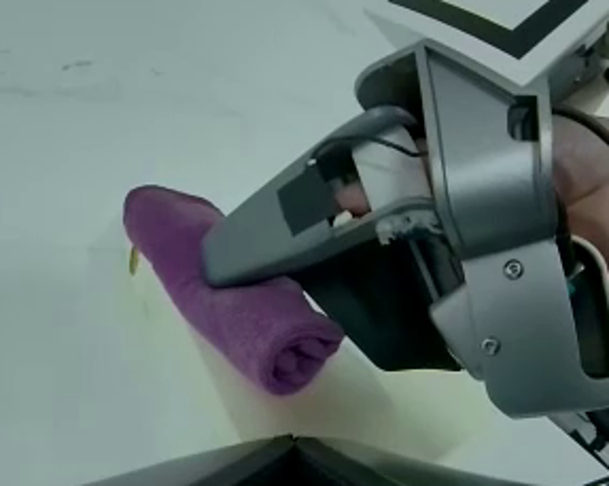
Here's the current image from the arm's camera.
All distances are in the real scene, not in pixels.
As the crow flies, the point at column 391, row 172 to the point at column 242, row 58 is 11 inches.
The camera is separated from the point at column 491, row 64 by 4 inches.
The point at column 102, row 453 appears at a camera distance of 5 inches.
